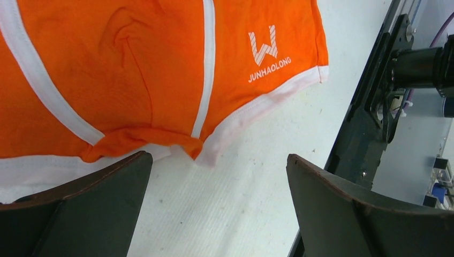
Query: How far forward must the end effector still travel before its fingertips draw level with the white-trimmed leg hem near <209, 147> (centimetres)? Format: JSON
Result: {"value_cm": 3.2}
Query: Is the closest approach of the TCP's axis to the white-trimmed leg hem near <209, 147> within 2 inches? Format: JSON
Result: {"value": true}
